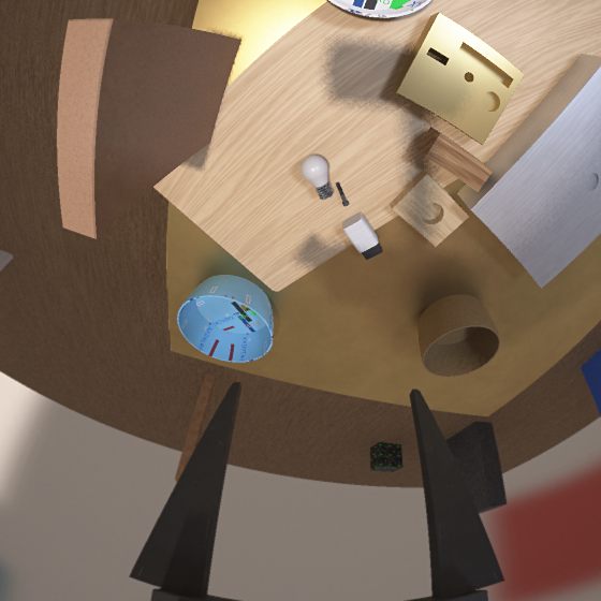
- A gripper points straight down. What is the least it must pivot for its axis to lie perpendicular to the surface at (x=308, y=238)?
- 0°
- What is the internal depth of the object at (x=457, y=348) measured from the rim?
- 53mm
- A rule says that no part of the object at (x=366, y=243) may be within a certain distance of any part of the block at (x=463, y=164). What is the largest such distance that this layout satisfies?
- 85mm
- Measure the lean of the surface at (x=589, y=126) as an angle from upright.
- 90°
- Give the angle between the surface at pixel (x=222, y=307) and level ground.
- 0°
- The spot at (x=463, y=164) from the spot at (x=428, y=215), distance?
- 71mm
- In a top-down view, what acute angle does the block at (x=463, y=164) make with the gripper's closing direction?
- 22°
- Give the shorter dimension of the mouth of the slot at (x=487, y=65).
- 11mm
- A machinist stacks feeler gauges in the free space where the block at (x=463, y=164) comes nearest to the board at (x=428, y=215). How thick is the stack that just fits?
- 14mm
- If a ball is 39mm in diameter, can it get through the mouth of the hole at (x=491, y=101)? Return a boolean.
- false
